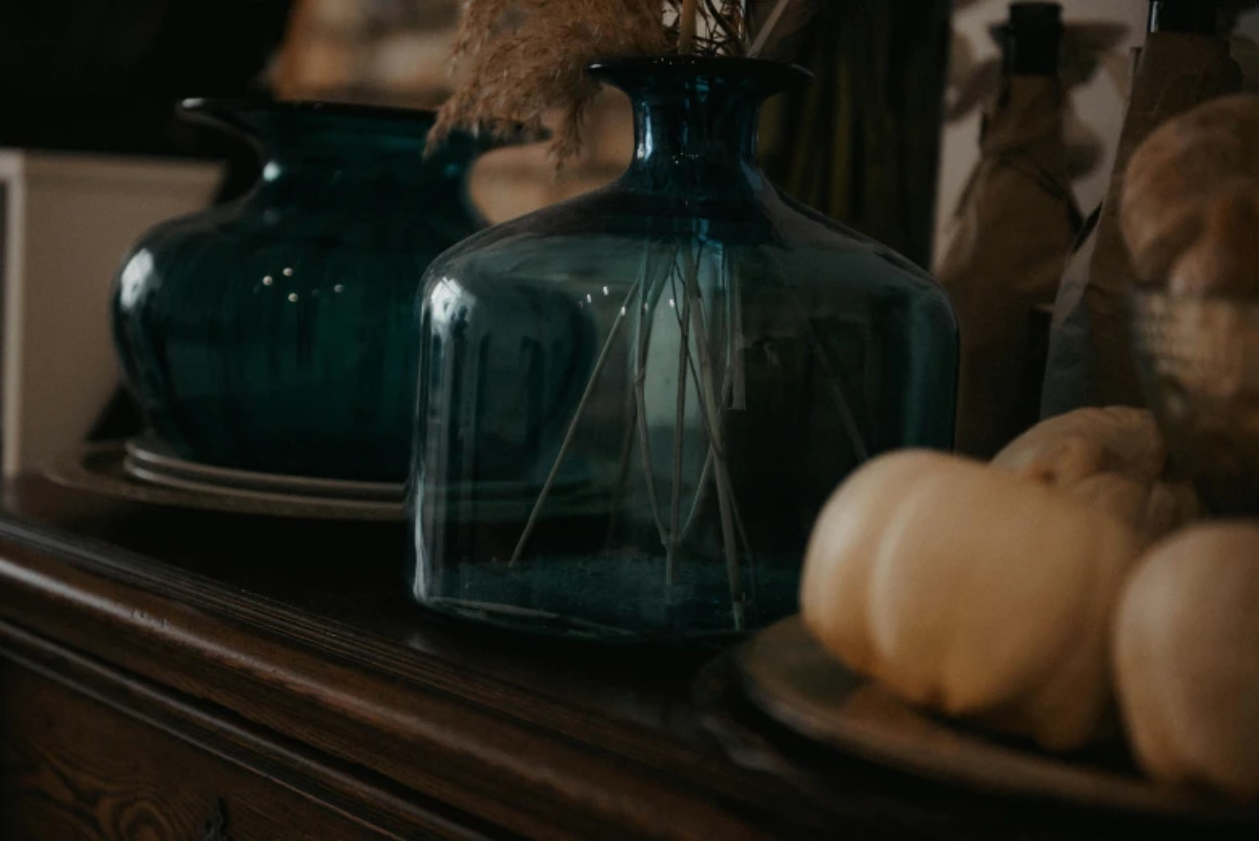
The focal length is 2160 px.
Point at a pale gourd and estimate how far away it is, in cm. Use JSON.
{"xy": [971, 593], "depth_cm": 78.7}
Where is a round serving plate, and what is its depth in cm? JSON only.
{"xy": [210, 493], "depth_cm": 124.3}
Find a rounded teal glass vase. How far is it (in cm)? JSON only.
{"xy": [660, 381], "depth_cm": 102.5}
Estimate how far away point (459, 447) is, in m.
1.046
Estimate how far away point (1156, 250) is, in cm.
84.8
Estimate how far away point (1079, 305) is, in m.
1.109
